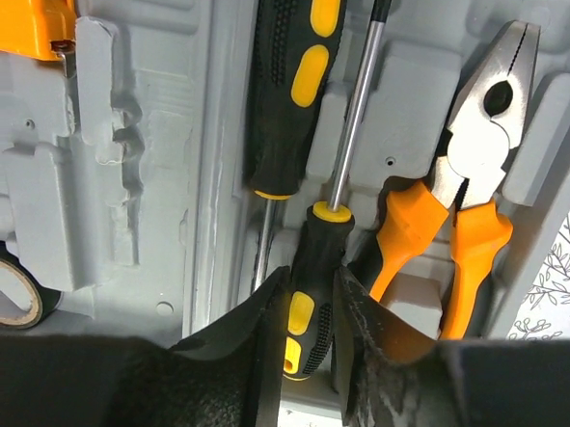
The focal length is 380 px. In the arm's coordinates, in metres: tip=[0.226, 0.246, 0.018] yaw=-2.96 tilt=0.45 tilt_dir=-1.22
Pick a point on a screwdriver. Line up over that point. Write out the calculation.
Screwdriver: pixel (329, 225)
Going straight down, the gripper lands at: (310, 276)
Error right in the picture: about 0.007 m
Error up in the picture: about 0.023 m
Picture right, in the arm's axes = (cos(yaw), sin(yaw)) = (cos(-2.96), sin(-2.96)) = (-0.984, -0.181)
Picture up, in the arm's axes = (-sin(yaw), cos(yaw)) = (0.181, -0.984)
Move = error right * picture right + error up * picture up = 0.007 * (-0.984, -0.181) + 0.023 * (0.181, -0.984) = (-0.003, -0.024) m
Target = tip + move = (0.226, 0.246) + (-0.003, -0.024) = (0.223, 0.222) m
Distance to move = sqrt((-0.003)^2 + (-0.024)^2) = 0.024 m
Lined up before the move (within 0.02 m)? 0.024 >= 0.02, so no
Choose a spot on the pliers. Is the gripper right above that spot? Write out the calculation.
Pliers: pixel (485, 123)
Going straight down, the gripper lands at: (310, 276)
Error right in the picture: about 0.059 m
Error up in the picture: about 0.058 m
Picture right, in the arm's axes = (cos(yaw), sin(yaw)) = (cos(-2.96), sin(-2.96)) = (-0.984, -0.181)
Picture up, in the arm's axes = (-sin(yaw), cos(yaw)) = (0.181, -0.984)
Move = error right * picture right + error up * picture up = 0.059 * (-0.984, -0.181) + 0.058 * (0.181, -0.984) = (-0.048, -0.068) m
Target = tip + move = (0.226, 0.246) + (-0.048, -0.068) = (0.178, 0.178) m
Distance to move = sqrt((-0.048)^2 + (-0.068)^2) = 0.083 m
Lined up (within 0.02 m)? 0.083 >= 0.02, so no
